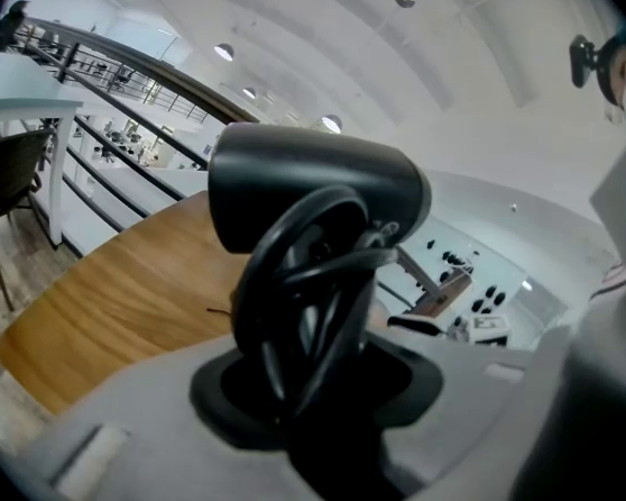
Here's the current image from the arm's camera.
- Please report the distance between the lens and the spot at <340, 176>.
A) 8.1 cm
B) 34.3 cm
C) 21.2 cm
D) 13.1 cm
- A) 8.1 cm
- Is the spot at <389, 206> more in the foreground than the spot at <411, 325>?
A) Yes
B) No
- A) Yes
- The spot at <416, 309> vs the spot at <394, 197>: is the first one farther from the camera?
A) No
B) Yes
- B) Yes
- Distance between the spot at <422, 299> and the spot at <416, 309> please
A) 11.2 cm
B) 6.8 cm
- A) 11.2 cm
